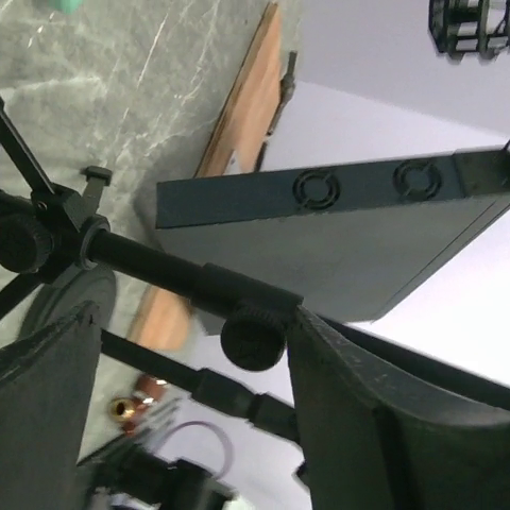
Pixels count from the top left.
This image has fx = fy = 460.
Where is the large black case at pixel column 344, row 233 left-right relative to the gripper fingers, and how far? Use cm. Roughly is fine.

12 cm to the right, approximately.

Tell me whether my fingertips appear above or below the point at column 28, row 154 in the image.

In the image, the fingertips are below the point at column 28, row 154.

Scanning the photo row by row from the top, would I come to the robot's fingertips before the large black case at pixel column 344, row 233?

No.

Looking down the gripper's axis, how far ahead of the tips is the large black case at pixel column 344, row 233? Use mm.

Still 186 mm.

